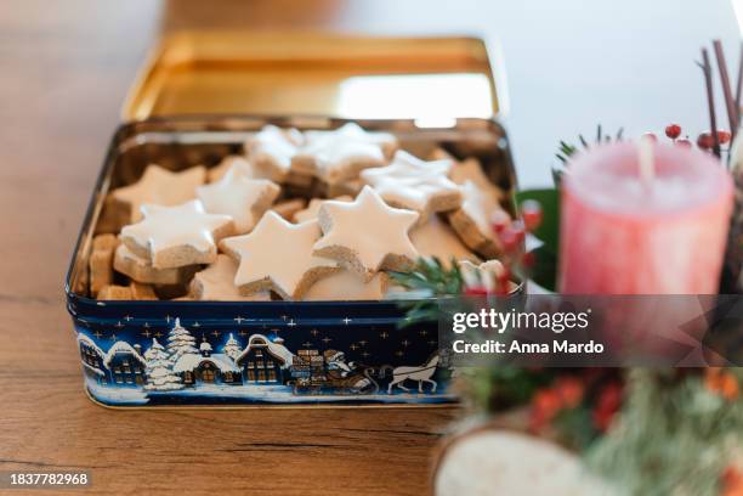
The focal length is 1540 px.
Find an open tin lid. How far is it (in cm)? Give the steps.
Position in the image: (316, 75)
Edge pixels: (141, 75), (494, 79)
Apparent size = √((494 − 141)² + (79 − 75)²) = 353 px
Physical size ≈ 20.7 cm
Distance from the camera = focal length × physical size / apparent size = 1540 × 20.7 / 353 = 90.3 cm
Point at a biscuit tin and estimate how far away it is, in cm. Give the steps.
Position in the image: (215, 128)
Edge pixels: (164, 405), (386, 40)
Apparent size = √((386 − 164)² + (405 − 40)²) = 427 px
Physical size ≈ 21.5 cm
Distance from the camera = focal length × physical size / apparent size = 1540 × 21.5 / 427 = 77.5 cm
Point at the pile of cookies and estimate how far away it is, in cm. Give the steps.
Position in the image: (294, 223)
Edge pixels: (94, 244), (502, 193)
Apparent size = √((502 − 94)² + (244 − 193)²) = 411 px
Physical size ≈ 19.3 cm
Distance from the camera = focal length × physical size / apparent size = 1540 × 19.3 / 411 = 72.3 cm
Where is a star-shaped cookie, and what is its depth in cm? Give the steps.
Position in the image: (278, 257)
Edge pixels: (220, 247), (336, 264)
Apparent size = √((336 − 220)² + (264 − 247)²) = 117 px
Physical size ≈ 5.3 cm
Distance from the camera = focal length × physical size / apparent size = 1540 × 5.3 / 117 = 69.8 cm
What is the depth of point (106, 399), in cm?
68.7
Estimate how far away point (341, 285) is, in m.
0.682
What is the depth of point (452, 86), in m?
0.893
